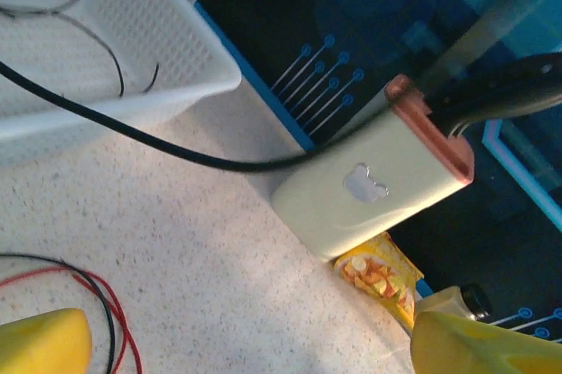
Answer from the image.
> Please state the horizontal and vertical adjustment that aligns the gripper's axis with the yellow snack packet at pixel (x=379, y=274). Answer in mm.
right: 167 millimeters / down: 252 millimeters
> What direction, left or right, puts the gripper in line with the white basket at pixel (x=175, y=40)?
left
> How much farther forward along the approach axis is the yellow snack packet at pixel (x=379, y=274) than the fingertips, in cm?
roughly 33.2 centimeters
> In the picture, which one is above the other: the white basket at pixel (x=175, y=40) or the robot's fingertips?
the white basket at pixel (x=175, y=40)
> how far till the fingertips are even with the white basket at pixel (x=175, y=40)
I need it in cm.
roughly 41.8 centimeters
